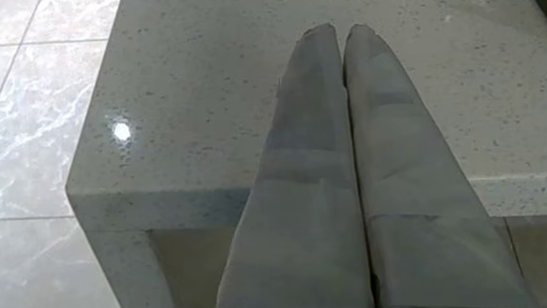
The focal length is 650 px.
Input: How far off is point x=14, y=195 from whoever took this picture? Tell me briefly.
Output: The depth of point x=14, y=195 is 156.3 centimeters.
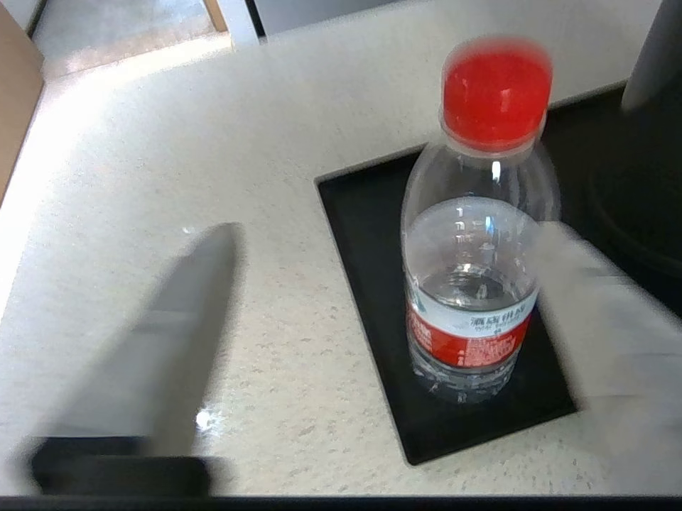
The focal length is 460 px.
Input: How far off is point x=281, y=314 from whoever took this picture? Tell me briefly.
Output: The depth of point x=281, y=314 is 39.0 centimeters.
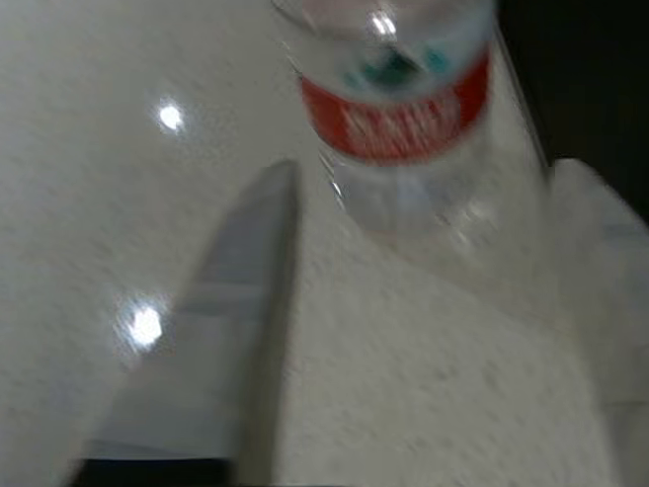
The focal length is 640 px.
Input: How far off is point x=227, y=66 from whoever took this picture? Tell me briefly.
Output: The depth of point x=227, y=66 is 34.5 centimeters.
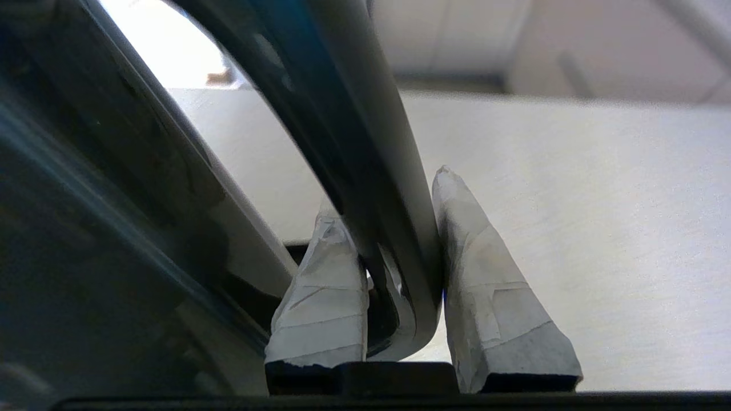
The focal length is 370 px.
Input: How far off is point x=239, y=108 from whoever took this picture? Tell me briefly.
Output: The depth of point x=239, y=108 is 47.3 centimeters.
